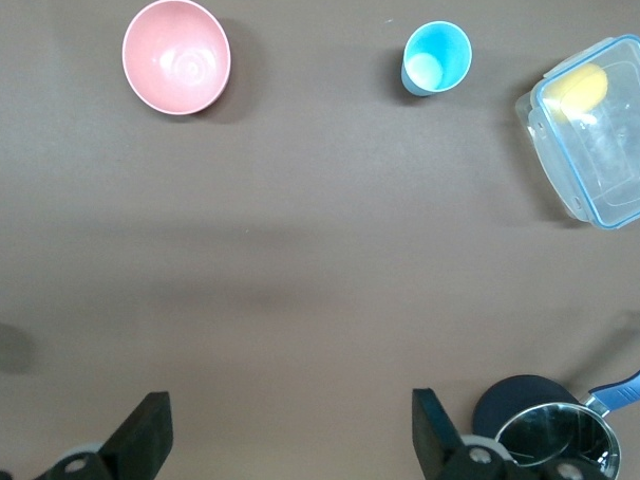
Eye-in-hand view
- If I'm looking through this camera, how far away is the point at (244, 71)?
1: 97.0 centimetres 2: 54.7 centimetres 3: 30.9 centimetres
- 2
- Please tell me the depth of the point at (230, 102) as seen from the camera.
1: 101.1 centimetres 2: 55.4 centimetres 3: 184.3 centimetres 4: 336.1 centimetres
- 2
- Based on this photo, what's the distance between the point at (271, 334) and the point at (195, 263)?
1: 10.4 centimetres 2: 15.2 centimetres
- 2
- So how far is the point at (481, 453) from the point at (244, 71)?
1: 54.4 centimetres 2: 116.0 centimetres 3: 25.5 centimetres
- 1
